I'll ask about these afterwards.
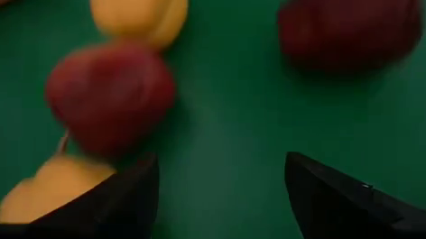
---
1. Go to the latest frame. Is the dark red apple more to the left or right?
Left.
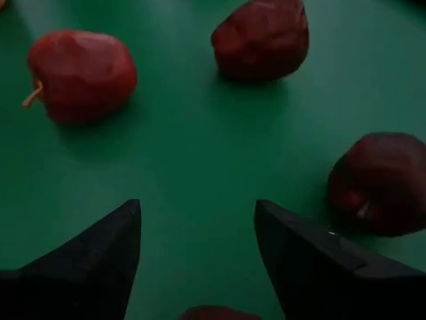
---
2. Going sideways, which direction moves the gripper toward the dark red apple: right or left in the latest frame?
Right.
